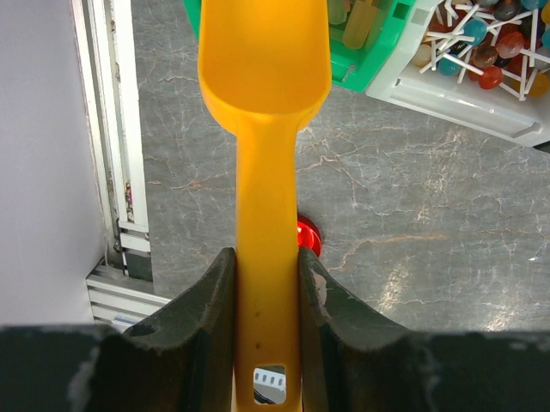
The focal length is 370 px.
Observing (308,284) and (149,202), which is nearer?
(308,284)

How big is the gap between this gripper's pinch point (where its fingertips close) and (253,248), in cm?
2.5

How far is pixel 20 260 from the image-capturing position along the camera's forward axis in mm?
342

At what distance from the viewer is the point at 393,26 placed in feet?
0.618

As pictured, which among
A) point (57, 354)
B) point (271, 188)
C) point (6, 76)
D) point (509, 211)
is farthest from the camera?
point (509, 211)

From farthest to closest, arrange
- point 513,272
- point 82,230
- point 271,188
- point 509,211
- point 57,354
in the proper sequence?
point 82,230
point 513,272
point 509,211
point 271,188
point 57,354

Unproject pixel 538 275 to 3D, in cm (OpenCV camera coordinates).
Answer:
(24.5, 6.5, 34.4)

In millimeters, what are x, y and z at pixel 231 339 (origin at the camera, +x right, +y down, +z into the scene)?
(-12, 38, 105)

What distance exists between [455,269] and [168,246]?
295 mm

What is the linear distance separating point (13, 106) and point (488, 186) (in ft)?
1.292

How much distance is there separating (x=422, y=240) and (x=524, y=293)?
0.117m

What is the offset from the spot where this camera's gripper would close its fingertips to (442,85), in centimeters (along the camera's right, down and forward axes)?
(10.8, -9.5, 8.6)

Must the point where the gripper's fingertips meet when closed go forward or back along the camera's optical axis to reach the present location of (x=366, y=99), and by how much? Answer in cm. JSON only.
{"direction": "forward", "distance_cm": 13.7}

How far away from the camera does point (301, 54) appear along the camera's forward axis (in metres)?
0.137

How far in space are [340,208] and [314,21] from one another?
0.220m

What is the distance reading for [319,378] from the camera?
74 millimetres

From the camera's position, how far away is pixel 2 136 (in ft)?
0.958

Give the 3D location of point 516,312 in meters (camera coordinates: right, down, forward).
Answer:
(0.242, 0.107, 0.371)

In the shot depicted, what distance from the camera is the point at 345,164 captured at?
1.043 feet

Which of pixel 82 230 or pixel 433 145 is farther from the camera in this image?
pixel 82 230

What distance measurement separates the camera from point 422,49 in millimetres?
237

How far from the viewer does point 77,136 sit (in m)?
0.384

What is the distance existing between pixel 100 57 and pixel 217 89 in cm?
26.7

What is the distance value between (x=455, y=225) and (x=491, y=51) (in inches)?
6.04

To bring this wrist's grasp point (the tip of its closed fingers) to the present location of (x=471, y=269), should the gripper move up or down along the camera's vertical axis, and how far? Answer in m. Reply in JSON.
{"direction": "down", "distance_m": 0.042}

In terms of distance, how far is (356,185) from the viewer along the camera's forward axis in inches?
12.89

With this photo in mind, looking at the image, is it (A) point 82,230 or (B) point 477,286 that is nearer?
(B) point 477,286
